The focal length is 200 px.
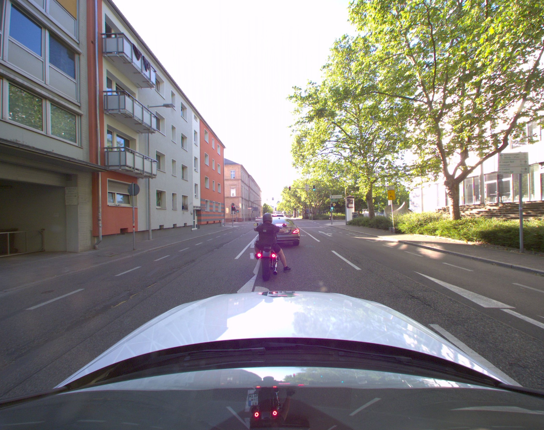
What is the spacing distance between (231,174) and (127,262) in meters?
43.3

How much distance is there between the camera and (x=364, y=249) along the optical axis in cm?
877

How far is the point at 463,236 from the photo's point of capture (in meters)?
9.67

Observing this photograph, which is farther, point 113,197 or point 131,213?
point 131,213

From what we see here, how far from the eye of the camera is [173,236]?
1556 centimetres

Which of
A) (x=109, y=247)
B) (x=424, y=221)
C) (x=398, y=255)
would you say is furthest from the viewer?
(x=424, y=221)

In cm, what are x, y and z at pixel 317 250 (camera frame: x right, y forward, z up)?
(179, 875, -154)

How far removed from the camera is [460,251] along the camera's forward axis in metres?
7.81

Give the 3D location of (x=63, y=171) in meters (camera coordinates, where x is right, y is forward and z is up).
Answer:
(-8.62, 8.27, 1.69)

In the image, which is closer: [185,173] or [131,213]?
[131,213]

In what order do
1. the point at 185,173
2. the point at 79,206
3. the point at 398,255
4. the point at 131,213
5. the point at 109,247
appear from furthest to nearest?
the point at 185,173 > the point at 131,213 > the point at 109,247 > the point at 79,206 > the point at 398,255

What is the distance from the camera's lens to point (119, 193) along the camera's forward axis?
11304 mm

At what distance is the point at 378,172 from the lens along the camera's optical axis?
22653 millimetres

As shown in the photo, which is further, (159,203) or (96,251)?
(159,203)

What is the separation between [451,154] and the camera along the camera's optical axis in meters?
12.2

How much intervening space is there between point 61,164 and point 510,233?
17.6 m

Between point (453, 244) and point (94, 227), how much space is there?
54.6ft

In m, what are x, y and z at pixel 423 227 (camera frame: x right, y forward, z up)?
(8.94, 12.36, -0.84)

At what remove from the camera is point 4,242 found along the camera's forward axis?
8511 millimetres

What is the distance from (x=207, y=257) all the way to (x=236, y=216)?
41.5 meters

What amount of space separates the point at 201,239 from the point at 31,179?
8.21 m

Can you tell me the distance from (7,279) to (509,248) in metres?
16.2

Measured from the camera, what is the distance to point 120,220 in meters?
11.0
